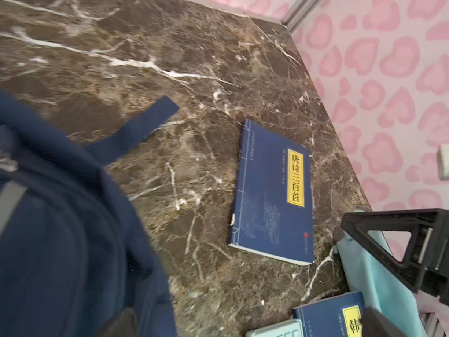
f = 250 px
Input: A gripper heading camera-left to come level with the zip slider halts here. Which error is this, stopped short or overshot?
Output: stopped short
Input: If a caption for this image read 'the zip slider is on the left, the blue book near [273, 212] is on the right', would the caption contain an error?
Output: no
Input: At a constant speed, which of the zip slider or the blue book would the camera reach later if heading straight for it?
Output: the blue book
